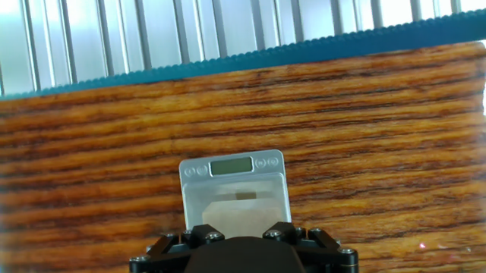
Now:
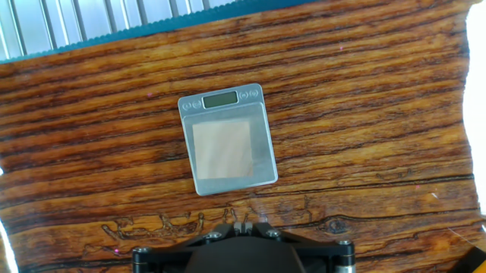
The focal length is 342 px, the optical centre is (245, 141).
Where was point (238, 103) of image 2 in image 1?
[252, 172]
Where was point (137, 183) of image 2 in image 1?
[121, 263]
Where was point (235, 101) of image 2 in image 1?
[249, 169]
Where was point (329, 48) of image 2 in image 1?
[367, 113]
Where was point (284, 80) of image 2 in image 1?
[310, 147]
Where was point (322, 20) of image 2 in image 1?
[360, 80]
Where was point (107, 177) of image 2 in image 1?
[84, 251]
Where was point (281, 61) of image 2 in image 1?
[308, 124]
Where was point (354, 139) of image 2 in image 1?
[394, 225]
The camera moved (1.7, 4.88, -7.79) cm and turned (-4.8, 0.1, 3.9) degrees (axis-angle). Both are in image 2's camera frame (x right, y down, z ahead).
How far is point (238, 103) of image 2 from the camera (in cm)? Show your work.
Match in image 1: (252, 172)
Lens distortion: small
With the camera's turn undone = (252, 172) rotated by (4.8, -0.1, -3.9) degrees = (252, 143)
Disparity in y = 143 - 103 = 40 px
Pixels from centre = 143 - 141 = 2 px
Depth = (focal length * move down - pixels from centre * move ahead) / disparity = (342 * 4.88 - 2 * (-7.79)) / 40 = (1668.96 - (-15.58)) / 40 = 1684.54 / 40 = 42.1 cm
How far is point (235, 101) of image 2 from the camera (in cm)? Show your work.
Match in image 1: (249, 169)
Lens distortion: small
With the camera's turn undone = (249, 169) rotated by (4.8, -0.1, -3.9) degrees = (249, 140)
Disparity in y = 140 - 101 = 39 px
Pixels from centre = 140 - 141 = -1 px
Depth = (focal length * move down - pixels from centre * move ahead) / disparity = (342 * 4.88 - (-1) * (-7.79)) / 39 = (1668.96 - 7.79) / 39 = 1661.17 / 39 = 42.6 cm
